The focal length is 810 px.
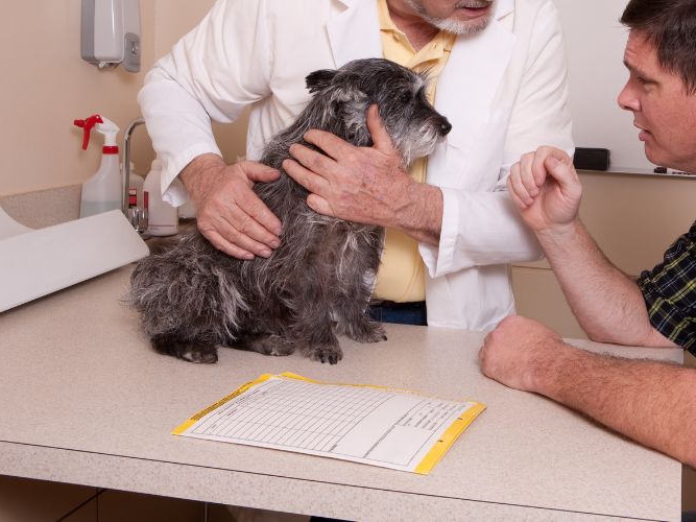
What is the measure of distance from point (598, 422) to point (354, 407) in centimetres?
38

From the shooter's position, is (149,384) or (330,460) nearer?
(330,460)

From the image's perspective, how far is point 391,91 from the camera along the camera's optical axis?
1673 mm

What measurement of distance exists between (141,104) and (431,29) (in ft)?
2.37

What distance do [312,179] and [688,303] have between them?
2.64 feet

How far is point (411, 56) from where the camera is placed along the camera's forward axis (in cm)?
189

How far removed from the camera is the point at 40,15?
2225 mm

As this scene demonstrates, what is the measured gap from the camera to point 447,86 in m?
1.82

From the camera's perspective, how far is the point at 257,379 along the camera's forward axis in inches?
55.4

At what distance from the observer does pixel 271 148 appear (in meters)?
1.73

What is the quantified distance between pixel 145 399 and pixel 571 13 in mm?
2236

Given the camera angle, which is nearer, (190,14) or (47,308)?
(47,308)

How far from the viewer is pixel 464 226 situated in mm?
1679

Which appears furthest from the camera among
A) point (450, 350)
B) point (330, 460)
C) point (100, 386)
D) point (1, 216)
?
point (1, 216)

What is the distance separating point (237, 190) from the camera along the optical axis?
163 cm

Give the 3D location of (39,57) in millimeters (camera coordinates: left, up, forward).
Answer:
(846, 556, 2230)

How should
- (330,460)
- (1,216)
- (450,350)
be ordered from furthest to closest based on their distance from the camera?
(1,216) → (450,350) → (330,460)

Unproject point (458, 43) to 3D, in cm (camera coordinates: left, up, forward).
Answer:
(-25, 49, 184)

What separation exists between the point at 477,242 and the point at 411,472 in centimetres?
75

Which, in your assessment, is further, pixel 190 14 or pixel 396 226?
pixel 190 14

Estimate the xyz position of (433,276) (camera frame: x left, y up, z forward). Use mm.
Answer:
(-184, -33, 1750)

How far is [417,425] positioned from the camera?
1.19m

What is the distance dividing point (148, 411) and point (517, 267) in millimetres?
2031
